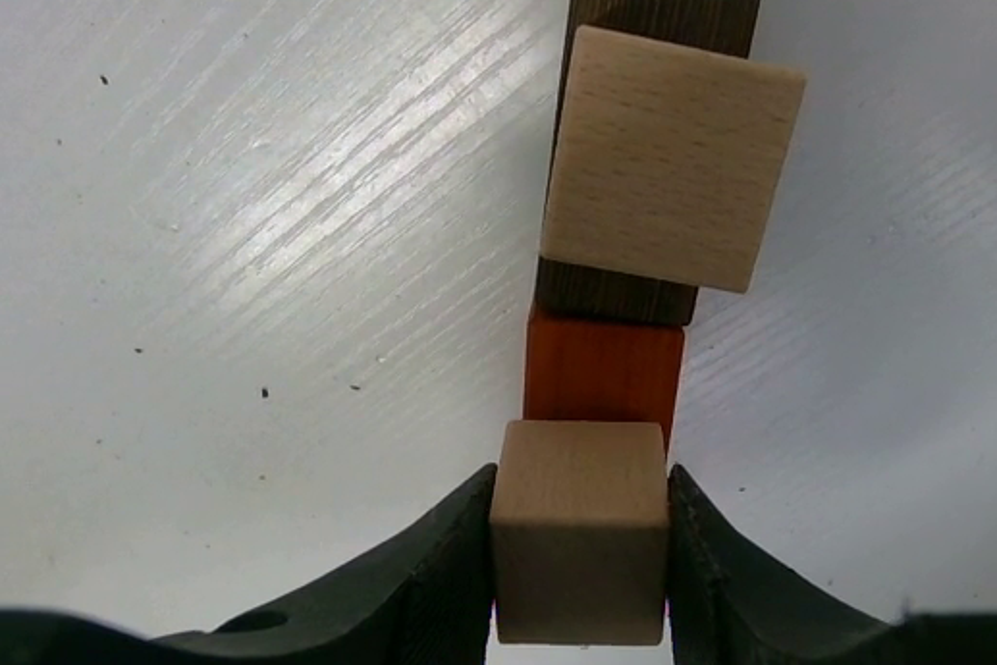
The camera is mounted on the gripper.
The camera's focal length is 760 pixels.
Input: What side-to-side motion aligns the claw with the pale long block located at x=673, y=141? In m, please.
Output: Right 0.014m
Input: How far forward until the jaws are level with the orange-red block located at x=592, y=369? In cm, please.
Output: Roughly 1.4cm
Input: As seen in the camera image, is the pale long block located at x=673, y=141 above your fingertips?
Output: Yep
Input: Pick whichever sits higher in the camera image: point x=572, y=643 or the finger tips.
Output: The finger tips
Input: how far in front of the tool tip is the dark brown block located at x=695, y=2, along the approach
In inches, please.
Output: Roughly 1.6in
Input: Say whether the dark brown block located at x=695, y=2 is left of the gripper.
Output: Nope
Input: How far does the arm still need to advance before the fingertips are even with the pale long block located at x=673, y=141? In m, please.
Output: Roughly 0.005m
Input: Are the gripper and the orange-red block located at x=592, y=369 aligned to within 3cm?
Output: Yep
